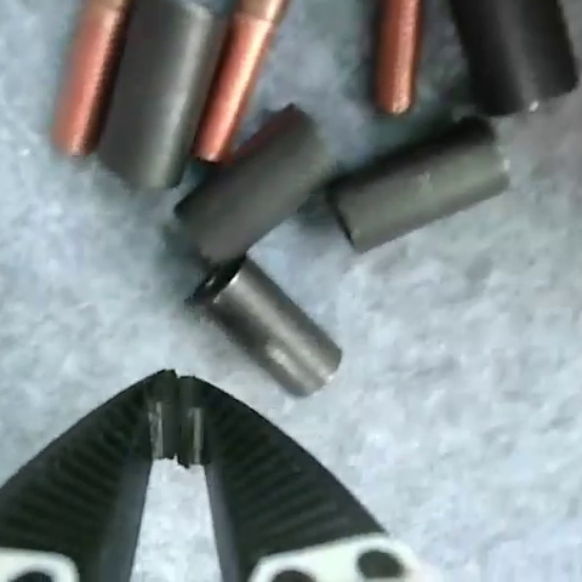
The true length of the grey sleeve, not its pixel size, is 1.4 inches.
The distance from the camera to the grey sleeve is 4.7 inches.
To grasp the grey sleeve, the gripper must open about 0.6 inches.
